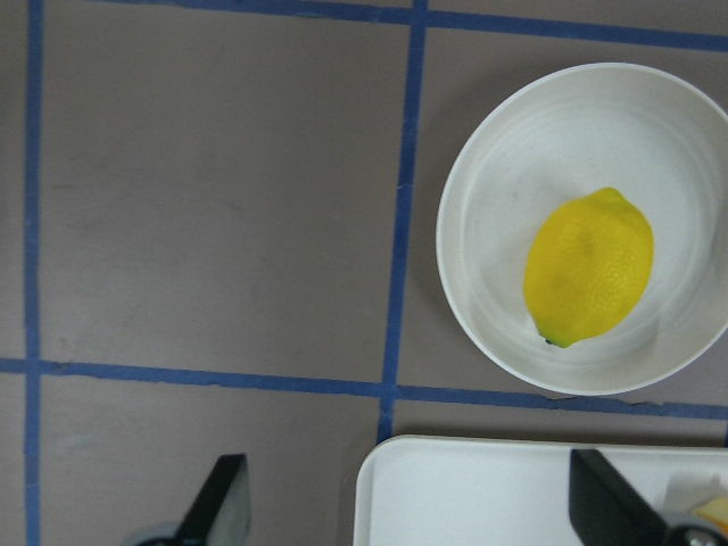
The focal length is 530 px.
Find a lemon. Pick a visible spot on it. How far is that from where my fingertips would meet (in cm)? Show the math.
Where the fingertips would meet: pixel (405, 465), depth ≈ 16.0 cm
Lemon: pixel (589, 255), depth ≈ 28.2 cm
Ahead = object depth - fingertip depth = 28.2 - 16.0 = 12.2 cm
Right of the fingertips ≈ 10.8 cm
Down from the fingertips ≈ -6.8 cm
Total distance = √(ahead² + right² + down²) = √(12.2² + 10.8² + (-6.8)²) = 17.7 cm
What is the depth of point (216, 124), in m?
0.334
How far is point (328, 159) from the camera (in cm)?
33.7
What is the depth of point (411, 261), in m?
0.346
